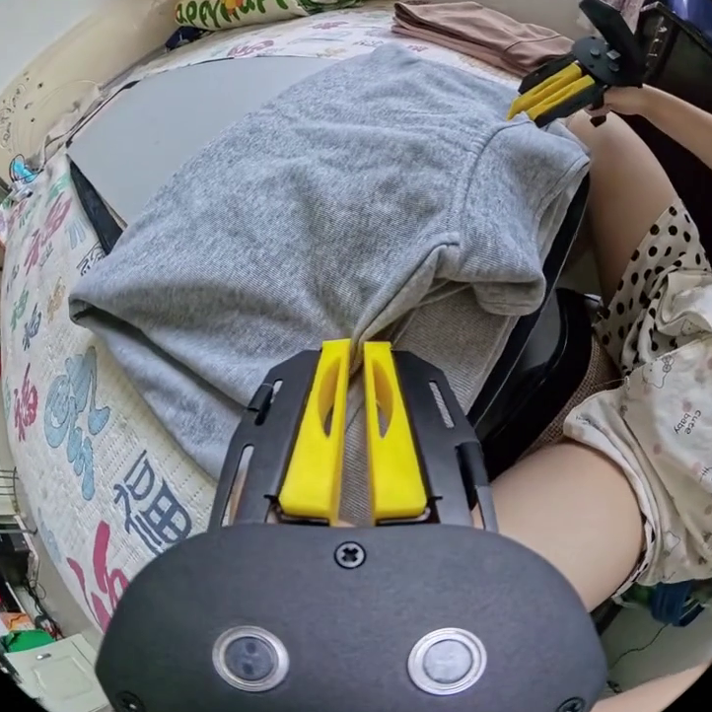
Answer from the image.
point (565, 313) distance to camera - 442 mm
point (565, 313) to point (122, 427) dist - 723 mm
which nearer point (204, 519) or point (222, 113) - point (204, 519)
camera range to point (201, 485) - 219 mm
depth of point (122, 427) - 250 mm
point (138, 447) depth value - 239 mm
